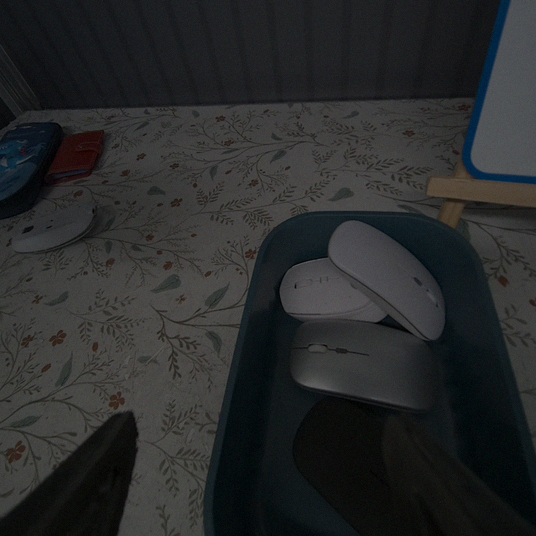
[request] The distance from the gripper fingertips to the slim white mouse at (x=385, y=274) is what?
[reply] That's about 17.6cm.
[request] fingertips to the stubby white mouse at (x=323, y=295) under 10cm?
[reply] No
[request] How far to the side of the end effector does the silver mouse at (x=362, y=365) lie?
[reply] Approximately 7.2cm to the right.
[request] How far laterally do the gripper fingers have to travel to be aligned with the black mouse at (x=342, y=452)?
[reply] Just about 5.3cm to the right.
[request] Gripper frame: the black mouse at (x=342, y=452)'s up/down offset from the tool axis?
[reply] 11.9cm down in the wrist view.
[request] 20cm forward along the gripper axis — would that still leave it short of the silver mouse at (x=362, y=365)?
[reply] No
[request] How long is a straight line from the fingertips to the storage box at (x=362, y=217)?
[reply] My estimate: 21.0cm.
